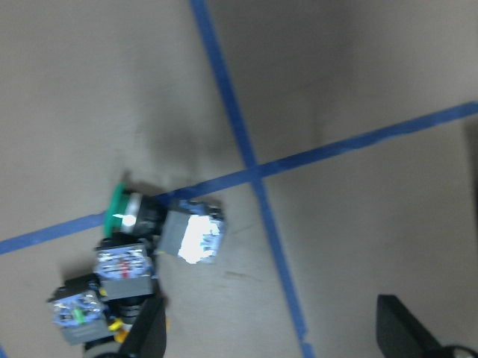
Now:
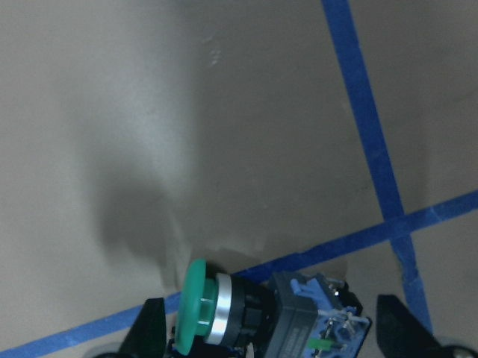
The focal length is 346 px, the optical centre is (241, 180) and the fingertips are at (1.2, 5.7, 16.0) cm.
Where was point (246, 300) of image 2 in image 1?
[147, 206]
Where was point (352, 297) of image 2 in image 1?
[222, 215]
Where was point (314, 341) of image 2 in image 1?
[189, 233]
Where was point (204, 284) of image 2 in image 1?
[121, 196]
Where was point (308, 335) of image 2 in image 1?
[185, 229]
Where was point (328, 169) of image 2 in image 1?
[208, 131]
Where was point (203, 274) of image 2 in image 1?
[121, 191]
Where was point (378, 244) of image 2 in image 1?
[242, 184]
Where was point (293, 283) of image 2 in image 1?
[182, 201]
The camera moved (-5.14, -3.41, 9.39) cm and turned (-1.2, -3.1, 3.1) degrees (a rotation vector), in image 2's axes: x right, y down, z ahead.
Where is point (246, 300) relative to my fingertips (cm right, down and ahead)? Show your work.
Same point in image 1: (147, 206)
Lens distortion: small
Without the rotation = (147, 206) rotated by (1.2, 3.1, -3.1) degrees = (168, 203)
Disparity in y = 203 - 300 = -97 px
Pixels from centre = 203 - 180 = 23 px
Depth = (focal length × move down - pixels from centre × move ahead) / disparity = (346 × (-3.41) - 23 × 9.39) / (-97) = (-1179.86 - 215.97) / (-97) = -1395.83 / (-97) = 14.4 cm
Right of the camera = (x - centre x) × depth / focal length = (246 - 241) × 14.4 / 346 = 0.2 cm
Down from the camera = (y - centre y) × depth / focal length = (300 - 180) × 14.4 / 346 = 5.0 cm
Offset = (right, down, depth) - fingertips = (0.2, 5.0, 14.4) - (1.2, 5.7, 16.0) = (-1.0, -0.7, -1.6) cm
Would the fingertips close on that exact spot? yes
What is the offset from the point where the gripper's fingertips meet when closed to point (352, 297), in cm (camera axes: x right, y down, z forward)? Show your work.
Same point in image 1: (222, 215)
Lens distortion: small
Without the rotation = (222, 215) rotated by (1.2, 3.1, -3.1) degrees = (242, 208)
Disparity in x = 242 - 352 = -110 px
Pixels from centre = 242 - 241 = 1 px
Depth = (focal length × move right - pixels from centre × move ahead) / disparity = (346 × (-5.14) - 1 × 9.39) / (-110) = (-1778.44 - 9.39) / (-110) = -1787.83 / (-110) = 16.3 cm
Right of the camera = (x - centre x) × depth / focal length = (352 - 241) × 16.3 / 346 = 5.2 cm
Down from the camera = (y - centre y) × depth / focal length = (297 - 180) × 16.3 / 346 = 5.5 cm
Offset = (right, down, depth) - fingertips = (5.2, 5.5, 16.3) - (1.2, 5.7, 16.0) = (4.0, -0.2, 0.3) cm
Would the fingertips close on that exact spot? maybe
